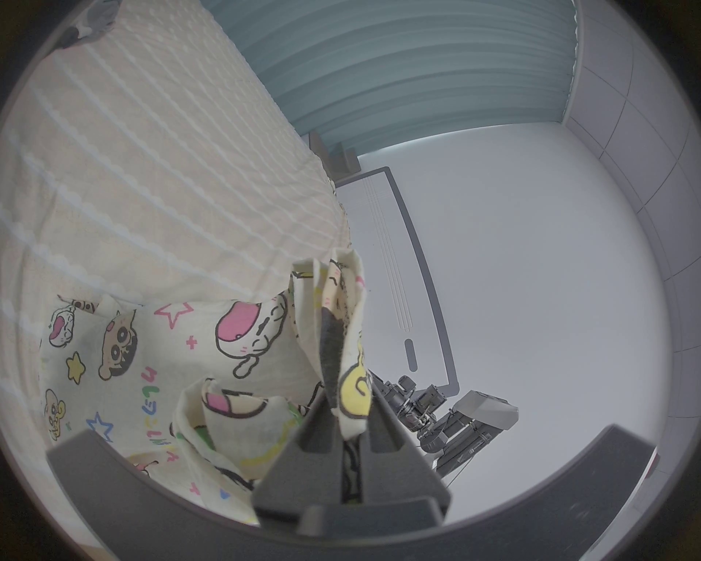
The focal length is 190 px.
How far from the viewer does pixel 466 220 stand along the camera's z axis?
97.7 cm

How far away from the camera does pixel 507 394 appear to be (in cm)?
63.6

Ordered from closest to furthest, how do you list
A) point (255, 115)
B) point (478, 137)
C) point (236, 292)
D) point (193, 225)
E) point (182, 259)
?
point (182, 259) → point (193, 225) → point (236, 292) → point (255, 115) → point (478, 137)

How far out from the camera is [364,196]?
1.24 meters

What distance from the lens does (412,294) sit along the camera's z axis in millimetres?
926

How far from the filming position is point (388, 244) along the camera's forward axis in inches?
41.86

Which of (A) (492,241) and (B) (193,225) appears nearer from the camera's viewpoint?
(B) (193,225)

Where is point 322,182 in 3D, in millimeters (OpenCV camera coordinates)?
(-131, -479, 849)

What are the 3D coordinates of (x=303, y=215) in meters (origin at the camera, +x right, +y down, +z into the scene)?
(-0.173, -0.245, 0.674)

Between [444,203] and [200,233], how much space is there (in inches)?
48.05

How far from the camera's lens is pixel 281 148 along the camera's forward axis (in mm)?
677

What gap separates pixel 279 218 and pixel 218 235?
0.25m

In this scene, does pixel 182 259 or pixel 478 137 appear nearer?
pixel 182 259

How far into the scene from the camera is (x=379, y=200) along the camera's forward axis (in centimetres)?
118.9

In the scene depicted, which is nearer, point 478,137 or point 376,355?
point 376,355

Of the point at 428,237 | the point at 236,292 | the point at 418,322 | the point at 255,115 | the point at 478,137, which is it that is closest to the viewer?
the point at 236,292

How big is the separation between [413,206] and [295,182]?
0.74m

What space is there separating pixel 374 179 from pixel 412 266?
0.74 m

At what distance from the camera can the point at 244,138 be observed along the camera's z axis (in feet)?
1.48

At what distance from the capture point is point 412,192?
3.763 ft

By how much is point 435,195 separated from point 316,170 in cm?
74.9

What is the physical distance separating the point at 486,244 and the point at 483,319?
417 mm

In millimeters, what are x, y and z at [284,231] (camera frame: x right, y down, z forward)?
(-203, -155, 561)
